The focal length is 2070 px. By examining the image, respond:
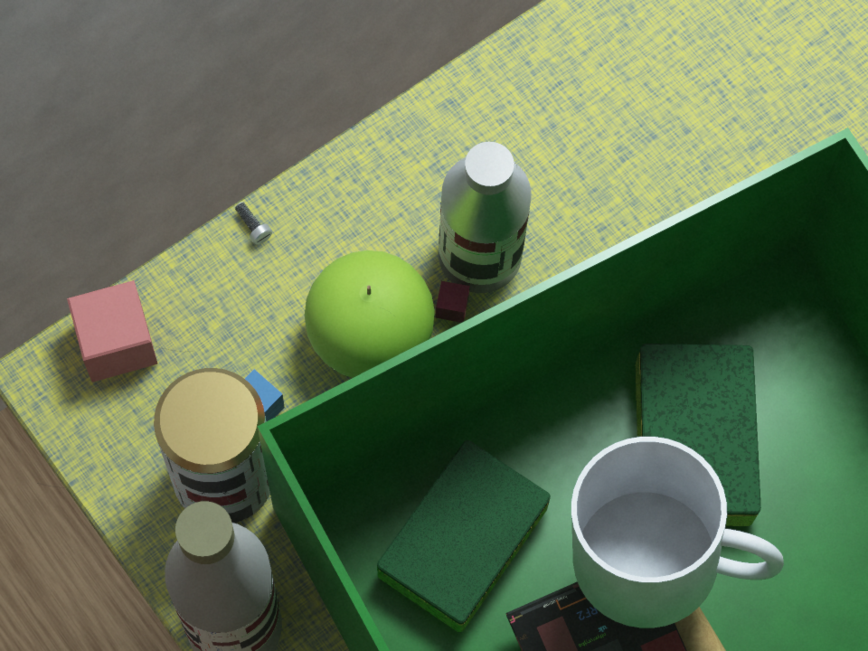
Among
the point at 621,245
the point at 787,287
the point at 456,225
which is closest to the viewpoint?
the point at 621,245

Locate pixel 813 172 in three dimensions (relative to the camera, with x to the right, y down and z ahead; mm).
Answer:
(234, -95, 1276)

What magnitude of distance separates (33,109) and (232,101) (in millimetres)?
272

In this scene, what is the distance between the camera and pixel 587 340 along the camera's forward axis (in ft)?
4.418

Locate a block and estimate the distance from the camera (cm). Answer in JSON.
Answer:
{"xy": [112, 331], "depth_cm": 132.8}

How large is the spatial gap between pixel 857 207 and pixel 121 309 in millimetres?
471

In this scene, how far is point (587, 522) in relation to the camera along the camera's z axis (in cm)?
126.0

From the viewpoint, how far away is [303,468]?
1.274 meters

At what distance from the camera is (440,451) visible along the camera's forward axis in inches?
53.03

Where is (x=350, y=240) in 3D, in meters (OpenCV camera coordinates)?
(-0.057, -0.057, 1.402)

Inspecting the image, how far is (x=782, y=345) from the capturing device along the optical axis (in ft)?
4.521

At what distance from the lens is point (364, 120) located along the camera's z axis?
4.707ft

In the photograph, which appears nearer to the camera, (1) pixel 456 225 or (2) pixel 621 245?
(2) pixel 621 245

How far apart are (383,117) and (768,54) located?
276mm

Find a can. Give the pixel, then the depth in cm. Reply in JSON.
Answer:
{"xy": [213, 441], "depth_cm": 122.2}

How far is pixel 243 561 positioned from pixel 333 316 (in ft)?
0.708

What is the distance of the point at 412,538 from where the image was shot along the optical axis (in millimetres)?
1296

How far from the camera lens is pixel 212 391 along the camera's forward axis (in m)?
1.233
